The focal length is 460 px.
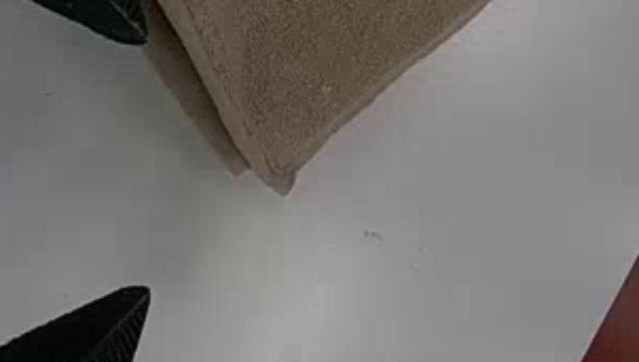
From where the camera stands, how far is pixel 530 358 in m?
0.420

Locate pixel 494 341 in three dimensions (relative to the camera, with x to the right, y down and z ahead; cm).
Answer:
(14.8, 13.6, 38.9)

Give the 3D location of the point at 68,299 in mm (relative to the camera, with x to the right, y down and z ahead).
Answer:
(-122, 58, 229)

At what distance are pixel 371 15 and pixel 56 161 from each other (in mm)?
176

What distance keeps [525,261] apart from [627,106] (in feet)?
0.569

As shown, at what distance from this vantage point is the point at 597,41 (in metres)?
0.368

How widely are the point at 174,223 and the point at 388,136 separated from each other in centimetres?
13.9

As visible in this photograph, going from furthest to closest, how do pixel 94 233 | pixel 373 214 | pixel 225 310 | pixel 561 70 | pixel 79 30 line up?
pixel 561 70
pixel 373 214
pixel 225 310
pixel 94 233
pixel 79 30

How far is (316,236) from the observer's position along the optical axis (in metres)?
0.285

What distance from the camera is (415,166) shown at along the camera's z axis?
0.309 meters

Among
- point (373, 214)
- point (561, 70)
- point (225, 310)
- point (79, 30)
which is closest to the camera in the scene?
point (79, 30)

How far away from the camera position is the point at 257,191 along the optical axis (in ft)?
0.855

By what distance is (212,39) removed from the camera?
0.707 feet

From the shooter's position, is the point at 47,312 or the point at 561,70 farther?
the point at 561,70

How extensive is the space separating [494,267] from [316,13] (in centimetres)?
25.0

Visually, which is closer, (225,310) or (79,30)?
(79,30)

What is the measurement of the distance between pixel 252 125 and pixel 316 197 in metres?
0.067

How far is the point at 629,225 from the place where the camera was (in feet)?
1.483

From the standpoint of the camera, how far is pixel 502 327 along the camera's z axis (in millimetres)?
391

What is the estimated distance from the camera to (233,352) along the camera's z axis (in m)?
0.277

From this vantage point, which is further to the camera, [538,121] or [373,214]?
[538,121]

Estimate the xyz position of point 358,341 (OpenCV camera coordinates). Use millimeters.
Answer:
(27, 110, 319)

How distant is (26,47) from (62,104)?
2.7 cm
